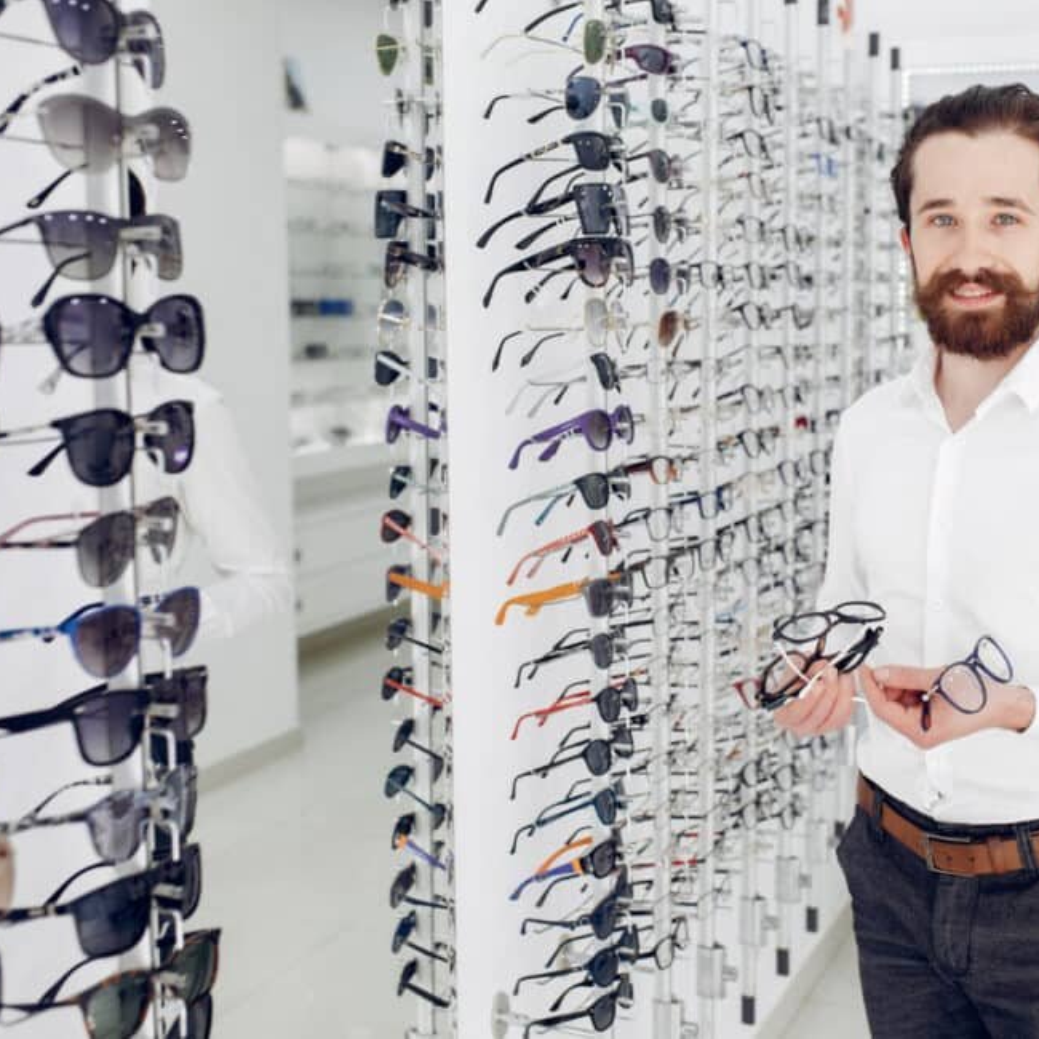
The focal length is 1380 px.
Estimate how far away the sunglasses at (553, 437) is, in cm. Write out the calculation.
Opposite edges: (514, 449), (634, 425)
Real size ≈ 17.9 cm
Apparent size = √((634 - 514)² + (449 - 425)²) = 122 px
Distance from the camera = focal length × real size / apparent size = 1380 × 17.9 / 122 = 202.5 cm
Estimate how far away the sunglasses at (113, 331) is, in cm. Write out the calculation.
Opposite edges: (40, 331), (206, 331)
Real size ≈ 14.8 cm
Apparent size = 206 - 40 = 166 px
Distance from the camera = focal length × real size / apparent size = 1380 × 14.8 / 166 = 123.0 cm
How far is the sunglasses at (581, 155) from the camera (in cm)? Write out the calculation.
Opposite edges: (486, 187), (622, 150)
Real size ≈ 19.9 cm
Apparent size = √((622 - 486)² + (187 - 150)²) = 141 px
Distance from the camera = focal length × real size / apparent size = 1380 × 19.9 / 141 = 194.8 cm
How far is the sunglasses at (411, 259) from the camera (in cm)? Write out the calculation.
Opposite edges: (383, 264), (442, 264)
Real size ≈ 7.9 cm
Apparent size = 442 - 383 = 59 px
Distance from the camera = focal length × real size / apparent size = 1380 × 7.9 / 59 = 184.8 cm
